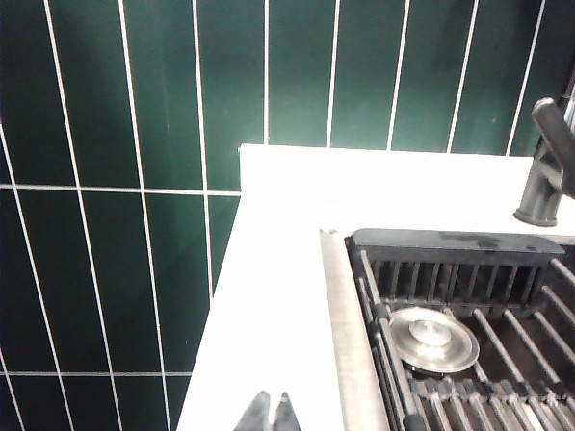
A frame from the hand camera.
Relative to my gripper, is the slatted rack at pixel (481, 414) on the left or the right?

right

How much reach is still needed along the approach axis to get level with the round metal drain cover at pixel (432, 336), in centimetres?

around 23.2 cm

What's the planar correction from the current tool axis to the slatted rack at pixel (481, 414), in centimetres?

13.3 cm right, 20.4 cm down

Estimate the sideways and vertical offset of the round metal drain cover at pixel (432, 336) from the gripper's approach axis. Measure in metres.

0.110 m right, 0.191 m down

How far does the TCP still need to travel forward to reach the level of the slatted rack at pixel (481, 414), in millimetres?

around 162 mm

